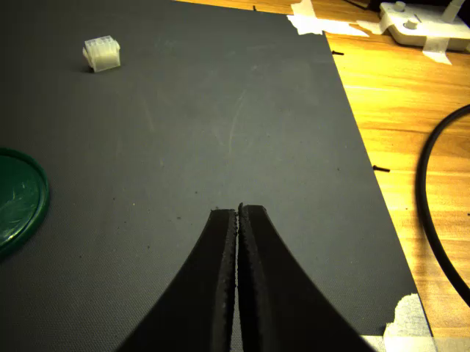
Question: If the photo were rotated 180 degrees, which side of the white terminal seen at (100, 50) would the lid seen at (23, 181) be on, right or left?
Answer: right

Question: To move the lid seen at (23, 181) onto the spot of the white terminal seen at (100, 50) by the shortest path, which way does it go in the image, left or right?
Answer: right

